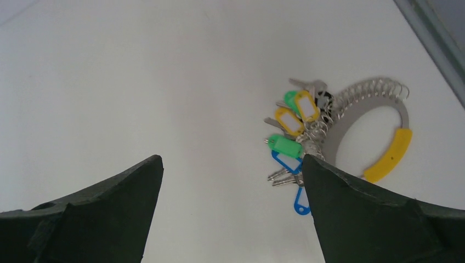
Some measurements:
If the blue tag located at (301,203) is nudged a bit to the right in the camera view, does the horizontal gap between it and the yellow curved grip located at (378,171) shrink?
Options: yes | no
yes
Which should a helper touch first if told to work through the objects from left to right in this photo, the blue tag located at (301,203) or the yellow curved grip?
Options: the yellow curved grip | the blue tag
the blue tag
